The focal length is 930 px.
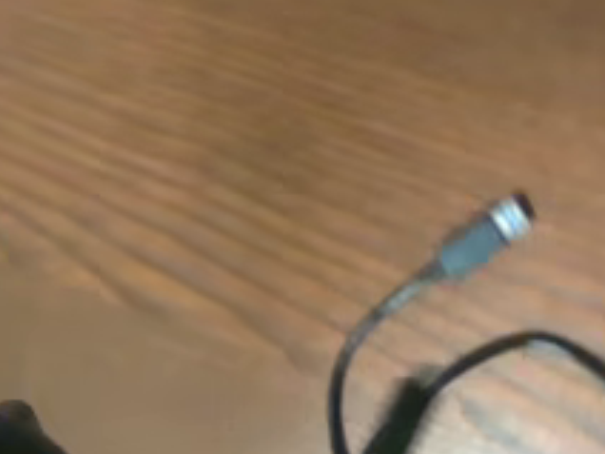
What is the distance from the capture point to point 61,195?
474mm

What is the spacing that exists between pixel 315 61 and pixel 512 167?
10.4 centimetres

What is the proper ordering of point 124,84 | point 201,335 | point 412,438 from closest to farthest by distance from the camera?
point 412,438 < point 201,335 < point 124,84

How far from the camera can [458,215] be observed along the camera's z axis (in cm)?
38.2

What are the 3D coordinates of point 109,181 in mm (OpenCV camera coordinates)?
(-89, -23, 462)

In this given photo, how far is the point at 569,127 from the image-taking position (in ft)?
1.19

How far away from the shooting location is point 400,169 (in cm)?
39.5

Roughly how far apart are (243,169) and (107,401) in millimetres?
125

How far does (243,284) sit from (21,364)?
12.6 cm

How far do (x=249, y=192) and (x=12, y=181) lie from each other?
134 mm

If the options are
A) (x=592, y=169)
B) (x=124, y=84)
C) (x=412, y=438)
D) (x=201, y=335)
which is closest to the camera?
(x=592, y=169)

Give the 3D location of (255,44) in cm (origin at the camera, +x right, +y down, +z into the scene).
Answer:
(-2.0, -8.4, 43.1)

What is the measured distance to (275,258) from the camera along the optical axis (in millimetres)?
419

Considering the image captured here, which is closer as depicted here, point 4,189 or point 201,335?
point 201,335

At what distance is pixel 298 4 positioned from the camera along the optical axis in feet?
1.38

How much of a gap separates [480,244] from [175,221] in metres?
0.15

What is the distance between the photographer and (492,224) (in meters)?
0.37

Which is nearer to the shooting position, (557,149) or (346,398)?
(557,149)

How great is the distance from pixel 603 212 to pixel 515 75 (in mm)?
68

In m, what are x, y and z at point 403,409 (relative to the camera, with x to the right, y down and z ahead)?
(0.043, 0.075, 0.388)

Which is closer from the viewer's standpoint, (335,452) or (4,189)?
(335,452)

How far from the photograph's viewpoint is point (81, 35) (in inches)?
18.73

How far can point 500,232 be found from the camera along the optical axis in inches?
14.62
